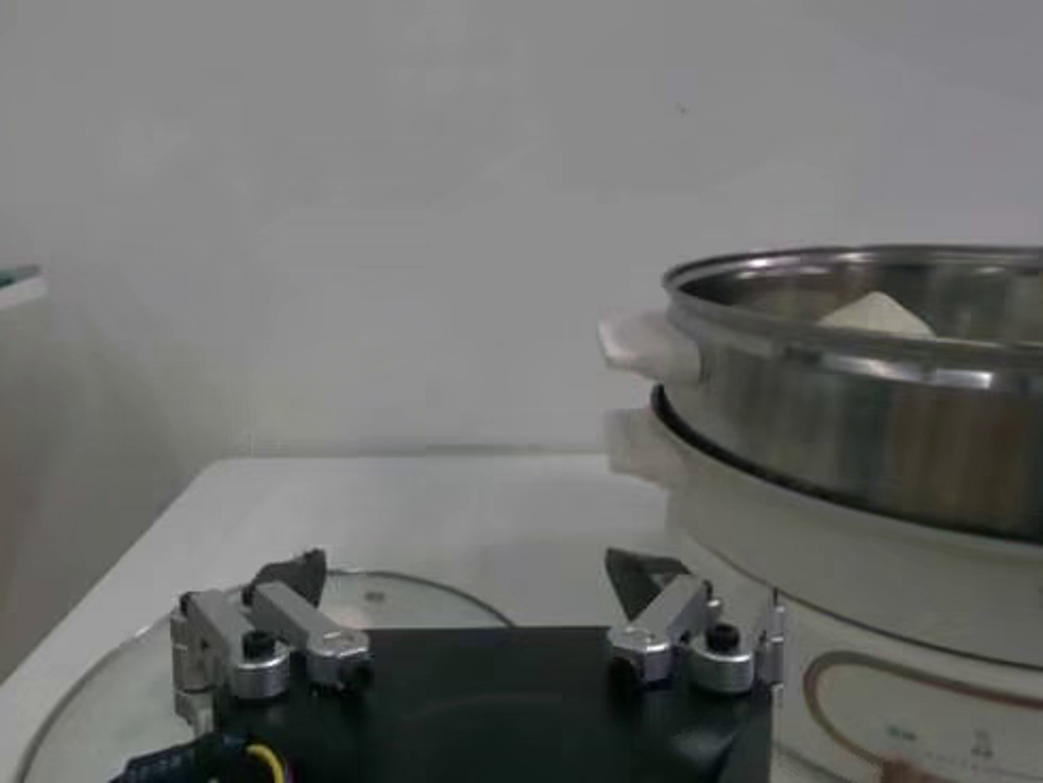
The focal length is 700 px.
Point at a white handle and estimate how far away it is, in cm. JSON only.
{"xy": [646, 345], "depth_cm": 35.5}
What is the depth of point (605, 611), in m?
0.47
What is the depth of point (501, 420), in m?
0.72
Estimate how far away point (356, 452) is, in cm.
74.3
